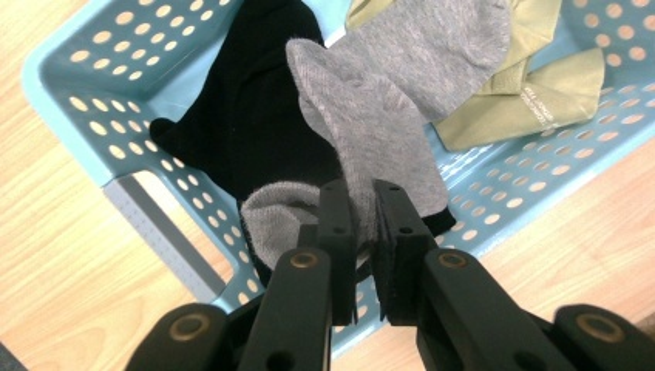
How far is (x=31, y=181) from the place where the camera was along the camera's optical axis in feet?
0.803

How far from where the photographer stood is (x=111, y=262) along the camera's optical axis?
0.256 m

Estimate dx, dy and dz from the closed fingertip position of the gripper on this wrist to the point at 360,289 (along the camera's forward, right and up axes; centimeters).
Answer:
(9.7, 1.1, -5.8)

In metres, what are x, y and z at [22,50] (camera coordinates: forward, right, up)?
(0.229, -0.210, 0.093)

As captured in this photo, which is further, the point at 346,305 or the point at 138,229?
the point at 138,229

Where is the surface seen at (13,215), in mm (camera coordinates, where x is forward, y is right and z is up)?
(249, -235, -22)

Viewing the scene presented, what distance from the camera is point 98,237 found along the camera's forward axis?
25.3 cm

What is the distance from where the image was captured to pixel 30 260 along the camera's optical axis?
0.255 m

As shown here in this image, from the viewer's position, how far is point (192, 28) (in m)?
0.208

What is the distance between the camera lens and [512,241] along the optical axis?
0.261 m

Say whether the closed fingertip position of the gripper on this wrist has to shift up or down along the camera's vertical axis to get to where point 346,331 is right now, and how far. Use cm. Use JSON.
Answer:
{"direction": "down", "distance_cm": 7.3}

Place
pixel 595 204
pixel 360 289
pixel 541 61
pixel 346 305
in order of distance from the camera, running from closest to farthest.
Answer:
pixel 346 305 → pixel 360 289 → pixel 541 61 → pixel 595 204

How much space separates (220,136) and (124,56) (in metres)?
0.068

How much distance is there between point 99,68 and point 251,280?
0.147m

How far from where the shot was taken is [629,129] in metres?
0.172

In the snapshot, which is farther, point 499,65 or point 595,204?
point 595,204

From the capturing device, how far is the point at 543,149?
0.213 m

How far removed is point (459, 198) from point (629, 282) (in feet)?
0.571

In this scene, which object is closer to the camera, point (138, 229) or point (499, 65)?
point (138, 229)

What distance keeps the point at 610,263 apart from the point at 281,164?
27.1 centimetres

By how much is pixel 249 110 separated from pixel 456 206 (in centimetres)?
15.0

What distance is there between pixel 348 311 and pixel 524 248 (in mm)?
235

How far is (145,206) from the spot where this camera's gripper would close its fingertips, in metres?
0.116

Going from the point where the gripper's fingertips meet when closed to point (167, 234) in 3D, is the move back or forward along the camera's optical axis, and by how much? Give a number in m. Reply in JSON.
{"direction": "forward", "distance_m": 0.057}

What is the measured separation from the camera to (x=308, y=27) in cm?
21.9

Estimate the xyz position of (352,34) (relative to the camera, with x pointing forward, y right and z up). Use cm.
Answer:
(21.4, 1.6, 9.6)

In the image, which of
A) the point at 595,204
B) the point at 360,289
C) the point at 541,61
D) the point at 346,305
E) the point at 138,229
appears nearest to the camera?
the point at 346,305
